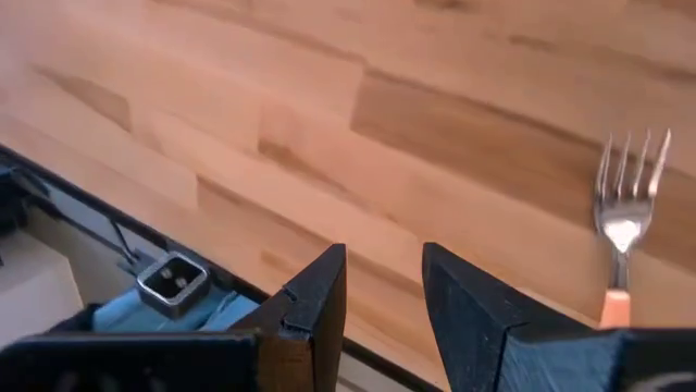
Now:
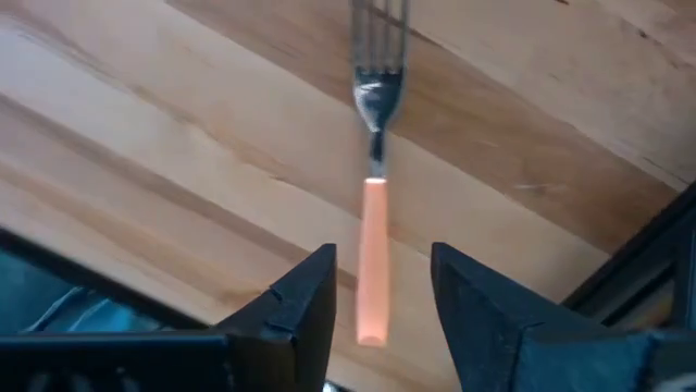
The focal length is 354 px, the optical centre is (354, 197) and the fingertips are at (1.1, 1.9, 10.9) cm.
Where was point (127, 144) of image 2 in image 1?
[380, 254]
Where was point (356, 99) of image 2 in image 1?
[597, 225]
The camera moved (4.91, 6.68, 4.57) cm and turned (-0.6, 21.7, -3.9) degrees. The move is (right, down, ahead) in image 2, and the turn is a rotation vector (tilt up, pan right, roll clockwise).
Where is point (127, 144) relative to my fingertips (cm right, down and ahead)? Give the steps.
Match in image 1: (380, 254)
Lens distortion: small
Without the rotation = (380, 254) rotated by (0.6, -21.7, 3.9) degrees = (238, 250)
Disparity in x = 238 - 127 = 111 px
Pixels from centre = 238 - 354 = -116 px
Depth = (focal length × move right - pixels from centre × move ahead) / disparity = (354 × 4.91 - (-116) × 4.57) / 111 = (1738.14 - (-530.12)) / 111 = 2268.26 / 111 = 20.4 cm
Right of the camera ≈ -13.2 cm
Down from the camera ≈ -3.1 cm
From the fingertips = (right, down, depth) - fingertips = (-13.2, -3.1, 20.4) - (1.1, 1.9, 10.9) = (-14.3, -5.0, 9.5) cm
Is that point where the fingertips would close? no
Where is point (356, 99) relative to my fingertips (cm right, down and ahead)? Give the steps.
Match in image 1: (597, 225)
Lens distortion: small
Without the rotation = (597, 225) rotated by (0.6, -21.7, 3.9) degrees = (432, 227)
Disparity in y = 227 - 99 = 128 px
Pixels from centre = 227 - 197 = 30 px
Depth = (focal length × move down - pixels from centre × move ahead) / disparity = (354 × 6.68 - 30 × 4.57) / 128 = (2364.72 - 137.1) / 128 = 2227.62 / 128 = 17.4 cm
Right of the camera = (x - centre x) × depth / focal length = (356 - 354) × 17.4 / 354 = 0.1 cm
Down from the camera = (y - centre y) × depth / focal length = (99 - 197) × 17.4 / 354 = -4.8 cm
From the fingertips = (right, down, depth) - fingertips = (0.1, -4.8, 17.4) - (1.1, 1.9, 10.9) = (-1.0, -6.7, 6.5) cm
Is that point where the fingertips would close? no
